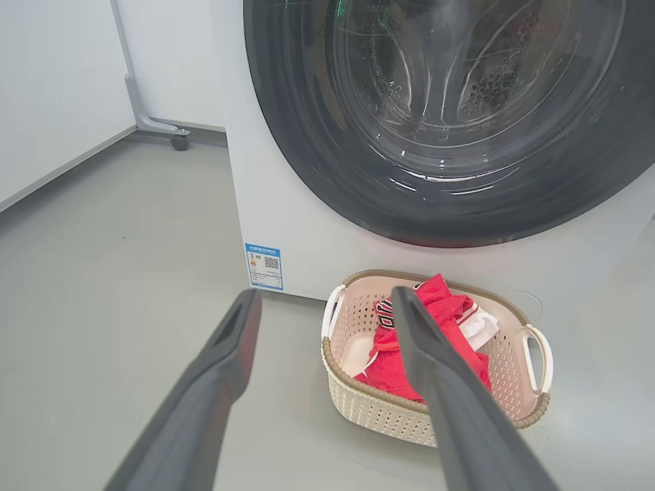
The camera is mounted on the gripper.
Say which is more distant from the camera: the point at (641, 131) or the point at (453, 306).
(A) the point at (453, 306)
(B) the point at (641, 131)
(A) the point at (453, 306)
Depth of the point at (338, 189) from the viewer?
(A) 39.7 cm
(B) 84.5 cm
(A) 39.7 cm
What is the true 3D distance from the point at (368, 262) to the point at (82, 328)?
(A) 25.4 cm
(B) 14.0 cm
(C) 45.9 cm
(C) 45.9 cm
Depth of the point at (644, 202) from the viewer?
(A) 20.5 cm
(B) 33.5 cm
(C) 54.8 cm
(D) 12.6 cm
(B) 33.5 cm
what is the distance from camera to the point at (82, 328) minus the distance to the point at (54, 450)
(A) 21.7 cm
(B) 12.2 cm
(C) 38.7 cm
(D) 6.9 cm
(B) 12.2 cm
